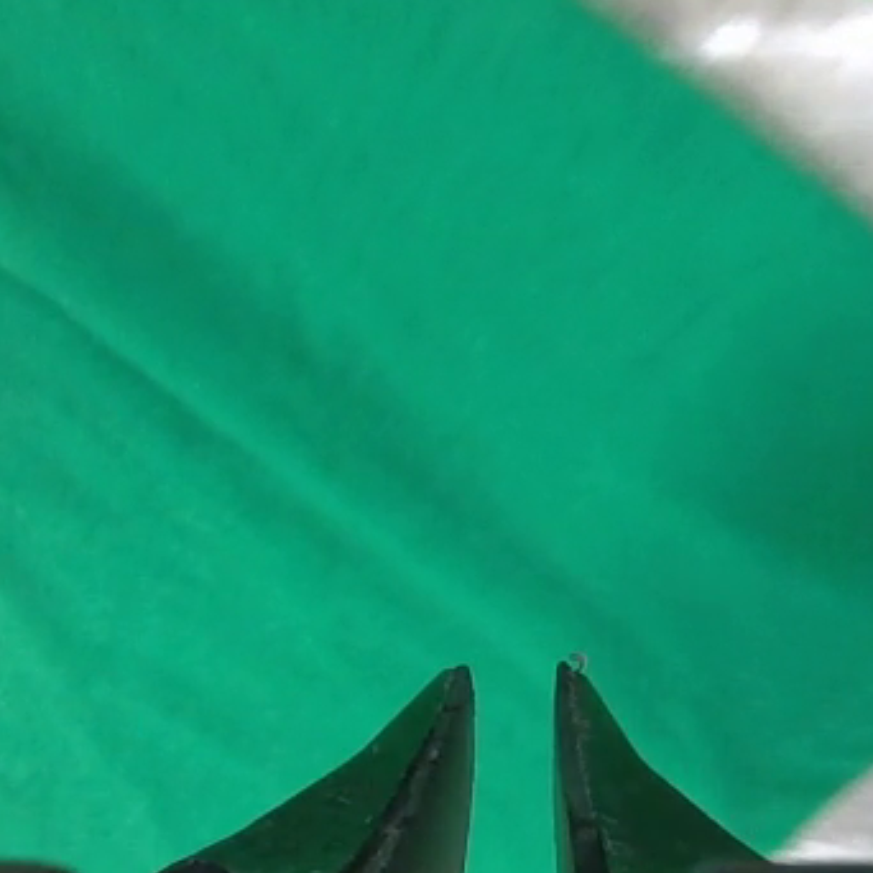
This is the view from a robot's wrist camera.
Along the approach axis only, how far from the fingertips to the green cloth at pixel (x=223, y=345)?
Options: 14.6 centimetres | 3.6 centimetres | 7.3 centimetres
7.3 centimetres
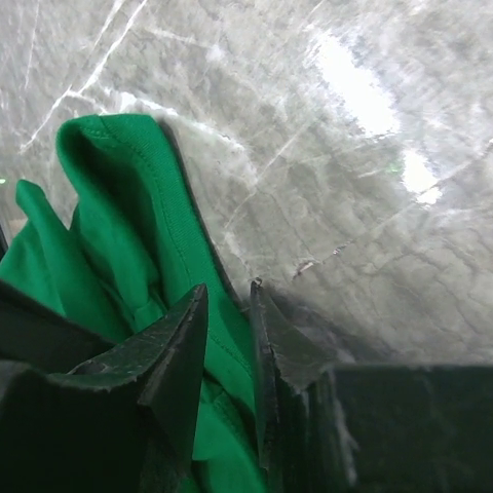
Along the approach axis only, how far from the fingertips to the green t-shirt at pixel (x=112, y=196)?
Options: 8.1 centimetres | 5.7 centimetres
5.7 centimetres
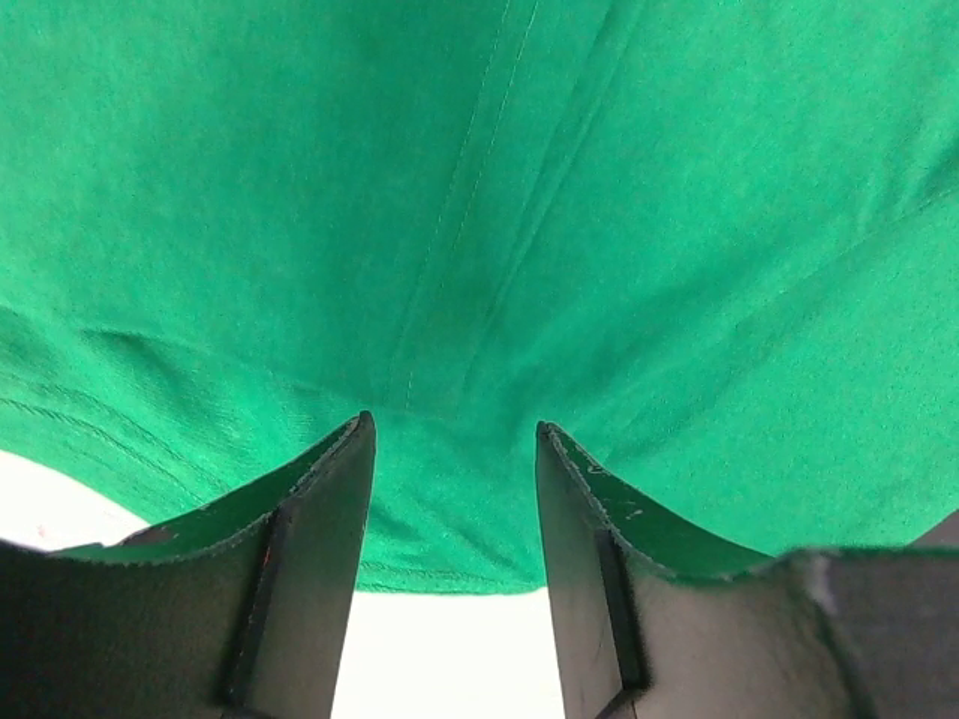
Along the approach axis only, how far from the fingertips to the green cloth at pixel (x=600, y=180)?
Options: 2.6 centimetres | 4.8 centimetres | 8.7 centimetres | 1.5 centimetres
4.8 centimetres
